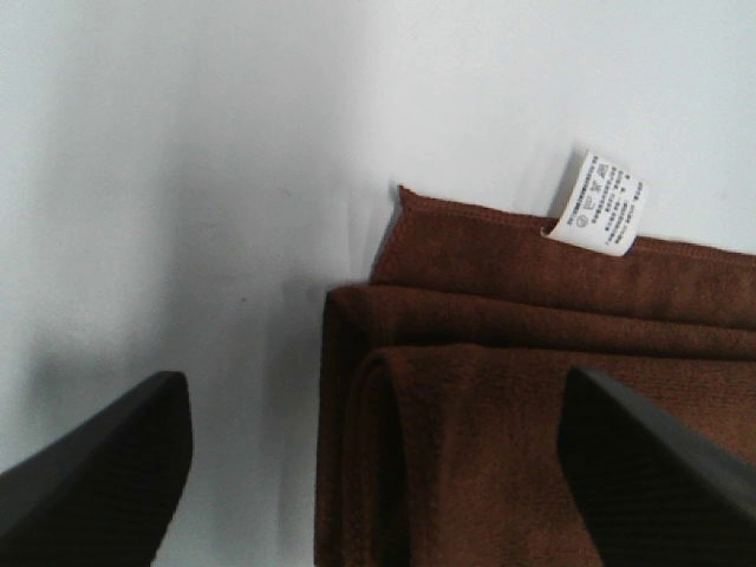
Calculate the end-effector-frame translation, excluding approach, that aligns the gripper with the cloth at (450,354). Roughly is fine. Say it as you would aloud.
Answer: Right two centimetres, up zero centimetres
Question for the scene: gripper goes 4 centimetres ahead in its facing direction — is the cloth at (450,354) still beyond it? True or false?
Answer: False
